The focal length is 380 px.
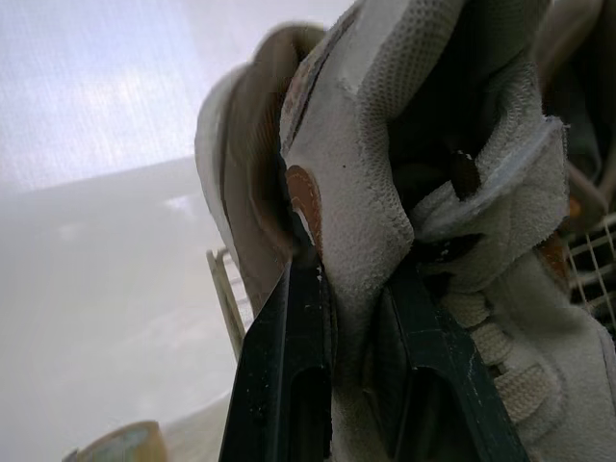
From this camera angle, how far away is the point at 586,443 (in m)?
0.090

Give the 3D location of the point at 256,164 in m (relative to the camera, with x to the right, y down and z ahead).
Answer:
(-0.018, -0.022, 0.128)

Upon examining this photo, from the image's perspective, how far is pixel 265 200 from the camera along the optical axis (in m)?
0.130

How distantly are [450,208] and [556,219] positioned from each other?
0.088 ft

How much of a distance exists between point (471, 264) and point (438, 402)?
3.3cm

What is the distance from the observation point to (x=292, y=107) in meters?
0.091

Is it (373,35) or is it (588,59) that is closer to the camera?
(373,35)

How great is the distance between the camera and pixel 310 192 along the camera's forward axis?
80 millimetres

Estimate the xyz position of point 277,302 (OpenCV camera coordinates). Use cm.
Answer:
(-0.6, 1.4, 7.1)

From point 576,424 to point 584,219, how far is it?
10.8 cm

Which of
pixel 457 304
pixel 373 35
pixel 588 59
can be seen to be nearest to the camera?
pixel 373 35

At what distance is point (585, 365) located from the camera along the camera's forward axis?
0.095 meters

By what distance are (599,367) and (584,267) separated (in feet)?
0.380

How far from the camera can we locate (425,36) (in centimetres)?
6.0

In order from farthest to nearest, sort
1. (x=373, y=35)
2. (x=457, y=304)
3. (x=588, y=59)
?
1. (x=588, y=59)
2. (x=457, y=304)
3. (x=373, y=35)

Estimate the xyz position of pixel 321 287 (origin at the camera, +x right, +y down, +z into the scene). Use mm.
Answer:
(2, 11, 72)

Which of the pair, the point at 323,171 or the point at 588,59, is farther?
the point at 588,59

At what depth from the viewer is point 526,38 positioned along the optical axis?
67 millimetres

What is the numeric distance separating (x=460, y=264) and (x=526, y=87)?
0.037 m

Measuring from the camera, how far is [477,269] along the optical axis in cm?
8.4

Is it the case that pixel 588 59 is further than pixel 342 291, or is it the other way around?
pixel 588 59

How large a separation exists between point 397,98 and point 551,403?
8.1 cm

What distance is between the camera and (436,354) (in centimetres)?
6.2
